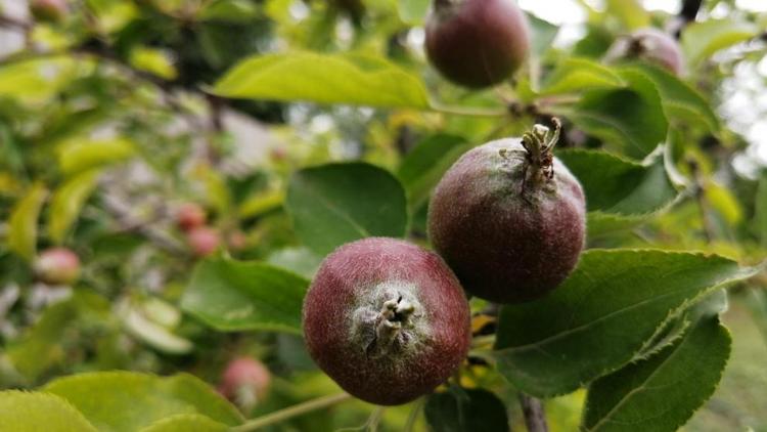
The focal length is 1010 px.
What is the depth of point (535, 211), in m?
0.225
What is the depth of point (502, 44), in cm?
29.8
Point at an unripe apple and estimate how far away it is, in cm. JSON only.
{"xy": [508, 218], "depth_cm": 22.5}
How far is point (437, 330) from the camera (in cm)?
21.8
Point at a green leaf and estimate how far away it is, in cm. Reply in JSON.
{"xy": [602, 315], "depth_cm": 24.6}
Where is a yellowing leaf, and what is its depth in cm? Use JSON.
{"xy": [323, 81], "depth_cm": 29.7}
